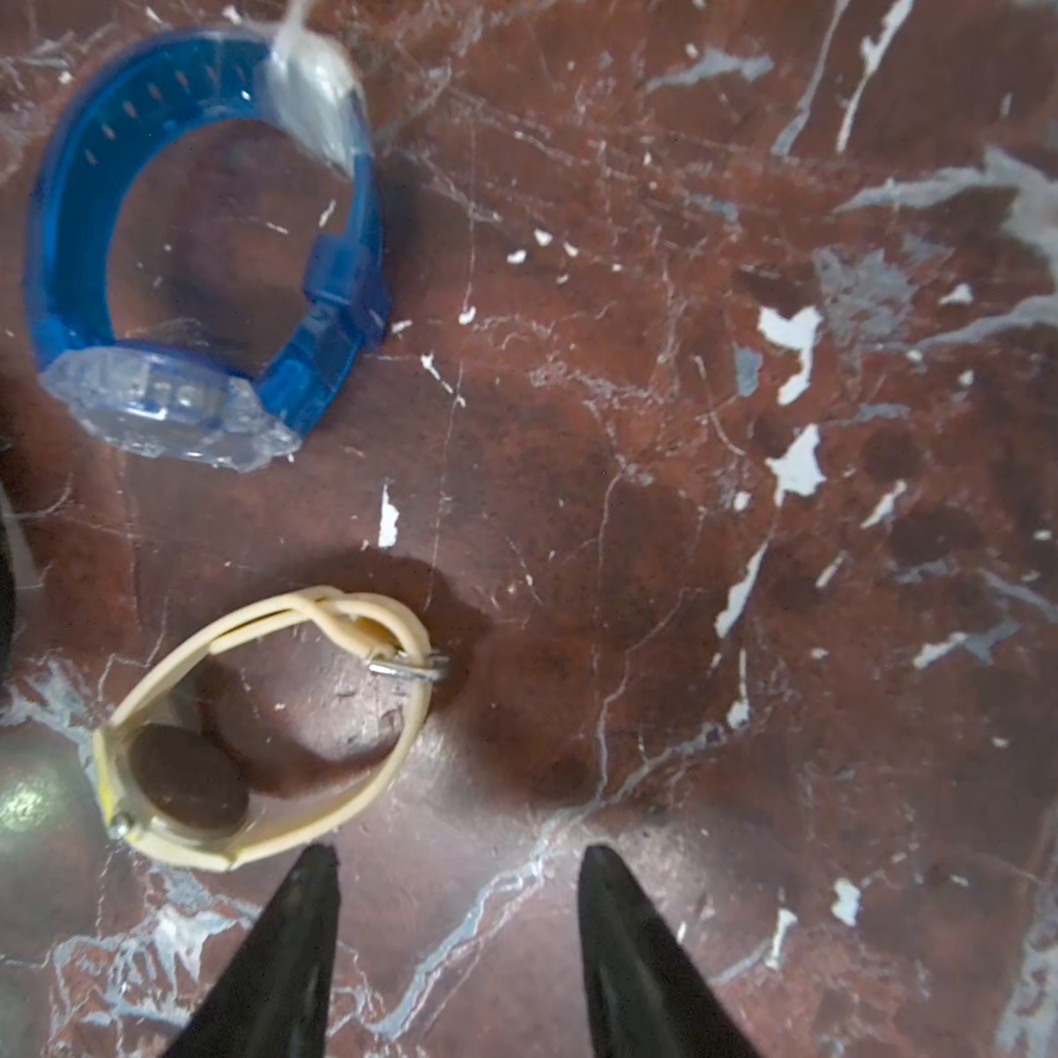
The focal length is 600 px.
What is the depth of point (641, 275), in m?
0.118
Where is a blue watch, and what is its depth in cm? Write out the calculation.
Position in the image: (158, 398)
Opposite edges: (26, 271), (381, 232)
Size in pixels = sqrt((381 - 26)**2 + (271 - 232)**2) = 357 px
Physical size ~ 6.5 cm
Depth = focal length * physical size / size in pixels = 600 * 6.5 / 357 = 10.9 cm
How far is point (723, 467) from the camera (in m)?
0.118
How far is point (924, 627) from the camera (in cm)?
11.3
